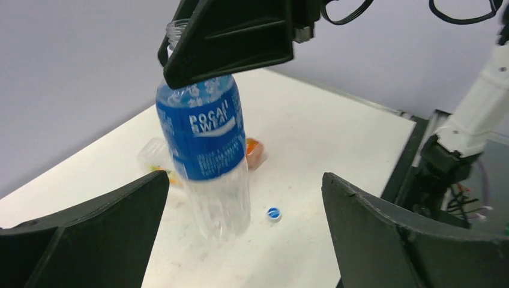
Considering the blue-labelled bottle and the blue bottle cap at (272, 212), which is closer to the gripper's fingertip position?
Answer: blue-labelled bottle
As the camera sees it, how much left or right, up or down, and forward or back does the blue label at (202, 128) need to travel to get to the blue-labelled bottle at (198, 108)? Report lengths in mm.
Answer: left: 1, up: 12 and back: 8
